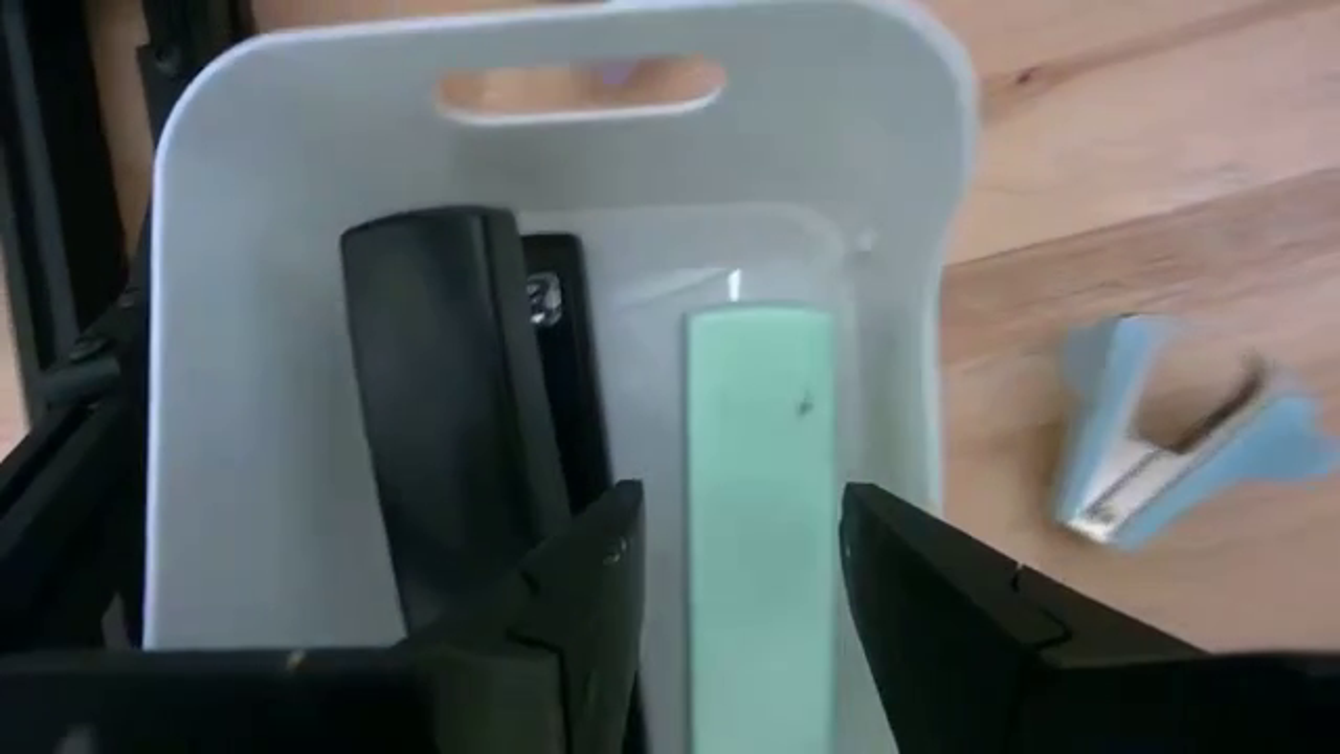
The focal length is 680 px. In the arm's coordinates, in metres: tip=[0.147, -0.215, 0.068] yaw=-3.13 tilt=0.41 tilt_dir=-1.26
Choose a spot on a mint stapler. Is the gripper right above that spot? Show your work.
Mint stapler: at (758, 493)
Going straight down, the gripper lands at: (743, 485)
Error right in the picture ~ 0.003 m
Error up in the picture ~ -0.002 m
Picture right, in the arm's axes = (cos(yaw), sin(yaw)) = (cos(-3.13), sin(-3.13)) = (-1.000, -0.012)
Picture up, in the arm's axes = (-sin(yaw), cos(yaw)) = (0.012, -1.000)
Move = error right * picture right + error up * picture up = 0.003 * (-1.000, -0.012) + (-0.002) * (0.012, -1.000) = (-0.003, 0.002) m
Goal = tip + move = (0.147, -0.215) + (-0.003, 0.002) = (0.144, -0.213) m
Length of the move = sqrt((-0.003)**2 + 0.002**2) = 0.004 m
Lined up (within 0.02 m)? 0.004 < 0.02, so yes
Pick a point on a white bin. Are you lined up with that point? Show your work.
White bin: at (254, 419)
Going straight down, the gripper lands at: (743, 485)
Error right in the picture ~ -0.097 m
Error up in the picture ~ 0.013 m
Picture right, in the arm's axes = (cos(yaw), sin(yaw)) = (cos(-3.13), sin(-3.13)) = (-1.000, -0.012)
Picture up, in the arm's axes = (-sin(yaw), cos(yaw)) = (0.012, -1.000)
Move = error right * picture right + error up * picture up = -0.097 * (-1.000, -0.012) + 0.013 * (0.012, -1.000) = (0.097, -0.012) m
Goal = tip + move = (0.147, -0.215) + (0.097, -0.012) = (0.244, -0.227) m
Length of the move = sqrt(0.097**2 + (-0.012)**2) = 0.098 m
Lined up (within 0.02 m)? 0.098 >= 0.02, so no
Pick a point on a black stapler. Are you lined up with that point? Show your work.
Black stapler: at (447, 398)
Going straight down, the gripper lands at: (743, 485)
Error right in the picture ~ -0.058 m
Error up in the picture ~ 0.017 m
Picture right, in the arm's axes = (cos(yaw), sin(yaw)) = (cos(-3.13), sin(-3.13)) = (-1.000, -0.012)
Picture up, in the arm's axes = (-sin(yaw), cos(yaw)) = (0.012, -1.000)
Move = error right * picture right + error up * picture up = -0.058 * (-1.000, -0.012) + 0.017 * (0.012, -1.000) = (0.058, -0.016) m
Goal = tip + move = (0.147, -0.215) + (0.058, -0.016) = (0.205, -0.231) m
Length of the move = sqrt(0.058**2 + (-0.016)**2) = 0.060 m
Lined up (within 0.02 m)? 0.060 >= 0.02, so no
